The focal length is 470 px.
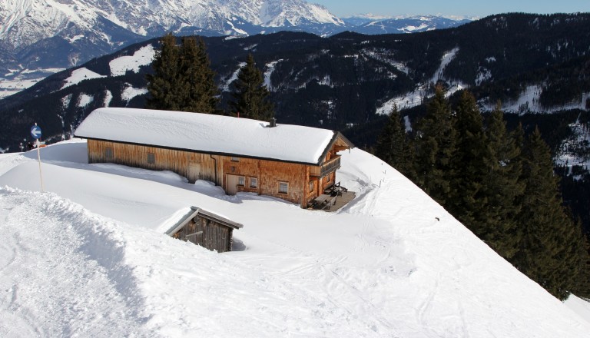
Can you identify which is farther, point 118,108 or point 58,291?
point 118,108

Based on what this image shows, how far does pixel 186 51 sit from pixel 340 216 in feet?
87.1

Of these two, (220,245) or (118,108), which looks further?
(118,108)

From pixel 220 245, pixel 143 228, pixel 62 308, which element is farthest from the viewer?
pixel 220 245

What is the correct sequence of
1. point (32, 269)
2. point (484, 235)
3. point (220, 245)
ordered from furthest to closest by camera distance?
point (484, 235) → point (220, 245) → point (32, 269)

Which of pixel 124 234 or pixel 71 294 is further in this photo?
pixel 124 234

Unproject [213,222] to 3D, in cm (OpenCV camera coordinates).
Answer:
(-371, 244, 2148)

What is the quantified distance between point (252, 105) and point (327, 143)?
64.8ft

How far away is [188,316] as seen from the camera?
34.4 feet

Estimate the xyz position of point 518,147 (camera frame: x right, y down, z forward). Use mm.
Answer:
(18162, -1776, 38094)

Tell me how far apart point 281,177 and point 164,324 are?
2079 centimetres

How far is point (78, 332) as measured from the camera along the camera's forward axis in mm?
9539

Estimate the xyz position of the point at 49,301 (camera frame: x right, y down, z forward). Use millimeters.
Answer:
(-5752, 3106, 11008)

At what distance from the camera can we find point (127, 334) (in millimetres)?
9312

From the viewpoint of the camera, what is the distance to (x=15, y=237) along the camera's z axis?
15.2m

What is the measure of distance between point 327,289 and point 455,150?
879 inches

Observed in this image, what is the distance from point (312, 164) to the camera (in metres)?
28.7

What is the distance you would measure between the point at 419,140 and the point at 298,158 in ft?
40.1

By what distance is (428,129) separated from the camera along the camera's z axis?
35.8 m

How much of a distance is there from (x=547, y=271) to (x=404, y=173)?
595 inches

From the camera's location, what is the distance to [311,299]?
15359 mm

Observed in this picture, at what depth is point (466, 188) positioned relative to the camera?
35125 mm

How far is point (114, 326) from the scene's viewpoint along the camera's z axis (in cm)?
968
